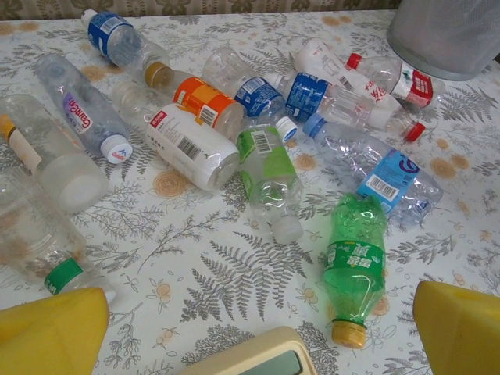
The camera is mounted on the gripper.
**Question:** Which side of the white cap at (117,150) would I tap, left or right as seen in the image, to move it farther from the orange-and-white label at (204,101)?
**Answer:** right

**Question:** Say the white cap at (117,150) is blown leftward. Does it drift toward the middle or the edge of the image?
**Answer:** the edge

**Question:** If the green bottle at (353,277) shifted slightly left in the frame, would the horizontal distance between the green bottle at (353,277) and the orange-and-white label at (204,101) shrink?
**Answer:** yes

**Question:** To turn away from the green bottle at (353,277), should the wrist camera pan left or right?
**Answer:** left

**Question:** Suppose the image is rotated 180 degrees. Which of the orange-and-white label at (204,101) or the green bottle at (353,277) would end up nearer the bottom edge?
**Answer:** the orange-and-white label

